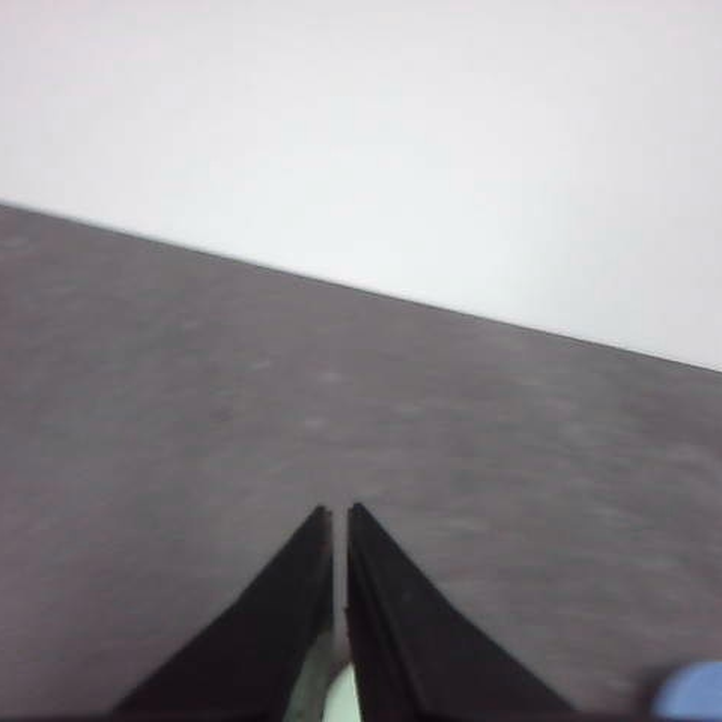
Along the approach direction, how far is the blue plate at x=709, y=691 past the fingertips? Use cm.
Looks like 23.0 cm.
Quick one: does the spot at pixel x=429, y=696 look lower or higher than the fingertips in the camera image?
The spot at pixel x=429, y=696 is lower in the camera image.
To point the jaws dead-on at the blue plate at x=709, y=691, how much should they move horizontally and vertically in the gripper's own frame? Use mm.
Go 233 mm right and 278 mm down.
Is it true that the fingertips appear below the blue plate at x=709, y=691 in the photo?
No.
